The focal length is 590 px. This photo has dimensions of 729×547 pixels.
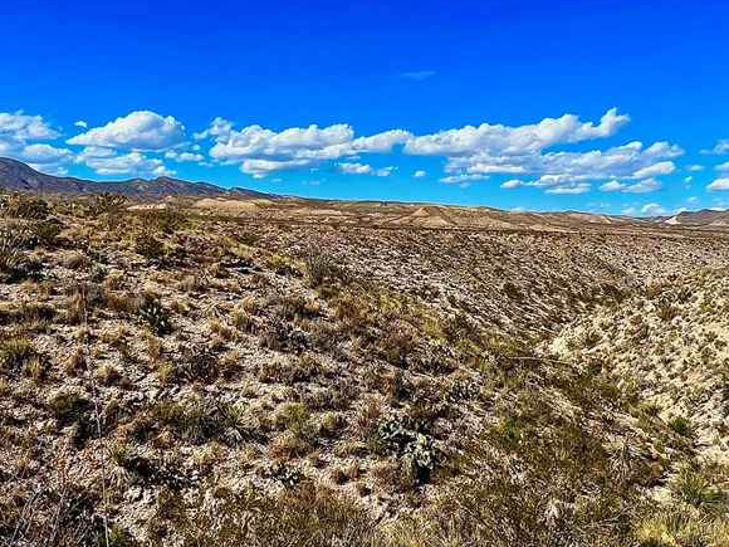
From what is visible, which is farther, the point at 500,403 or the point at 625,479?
the point at 500,403

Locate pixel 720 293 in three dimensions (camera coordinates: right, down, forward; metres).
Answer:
(14.43, 0.89, 24.75)

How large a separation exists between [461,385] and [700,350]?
10.1 m

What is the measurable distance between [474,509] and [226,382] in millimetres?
6318

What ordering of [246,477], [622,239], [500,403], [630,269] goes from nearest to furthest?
[246,477], [500,403], [630,269], [622,239]

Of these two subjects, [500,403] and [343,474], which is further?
[500,403]

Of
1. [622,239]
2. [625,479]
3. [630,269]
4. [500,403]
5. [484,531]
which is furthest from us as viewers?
[622,239]

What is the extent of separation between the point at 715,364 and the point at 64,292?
64.1ft

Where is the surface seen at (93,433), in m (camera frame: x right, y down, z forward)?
(-4.95, 2.93, 10.50)

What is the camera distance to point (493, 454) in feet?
42.7

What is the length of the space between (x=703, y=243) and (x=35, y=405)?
6198cm

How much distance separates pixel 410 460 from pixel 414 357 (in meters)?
4.99

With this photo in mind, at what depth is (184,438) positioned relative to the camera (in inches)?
433

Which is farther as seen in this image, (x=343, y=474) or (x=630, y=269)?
(x=630, y=269)

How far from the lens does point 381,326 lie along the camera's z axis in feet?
58.6

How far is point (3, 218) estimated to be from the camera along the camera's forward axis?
1707 centimetres

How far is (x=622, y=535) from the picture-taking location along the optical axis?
8.12 meters

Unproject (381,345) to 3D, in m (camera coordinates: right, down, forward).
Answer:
(0.45, 2.06, 16.68)

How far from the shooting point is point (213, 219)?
42316 mm

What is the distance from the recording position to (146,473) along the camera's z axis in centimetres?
1002

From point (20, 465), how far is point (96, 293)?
578 centimetres

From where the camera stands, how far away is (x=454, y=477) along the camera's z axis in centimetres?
1188

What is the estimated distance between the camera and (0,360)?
11253mm
